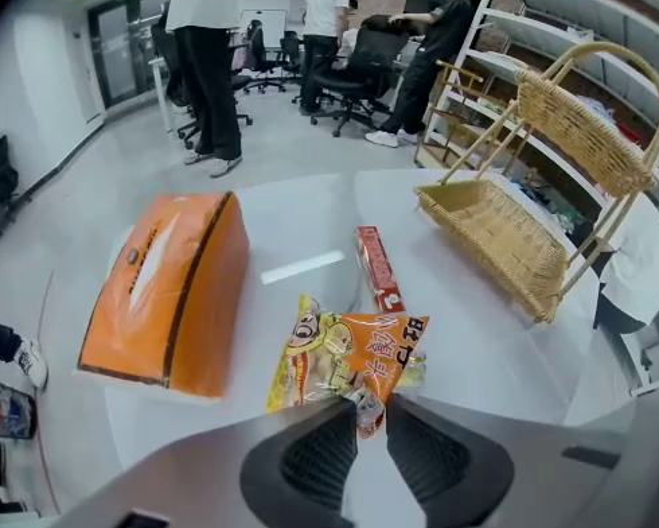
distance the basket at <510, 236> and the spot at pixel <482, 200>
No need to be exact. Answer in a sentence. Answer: Between the basket at <510, 236> and the spot at pixel <482, 200>, the distance is 92 mm.
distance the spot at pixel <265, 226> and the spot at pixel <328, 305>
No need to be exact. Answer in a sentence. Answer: Between the spot at pixel <265, 226> and the spot at pixel <328, 305>, the distance is 128 mm.
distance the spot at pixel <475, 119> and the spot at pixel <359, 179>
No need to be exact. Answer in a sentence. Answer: Between the spot at pixel <475, 119> and the spot at pixel <359, 179>, the distance is 2034 mm.
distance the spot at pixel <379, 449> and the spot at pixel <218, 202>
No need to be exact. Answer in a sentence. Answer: Between the spot at pixel <379, 449> and the spot at pixel <218, 202>, the distance is 232 mm.
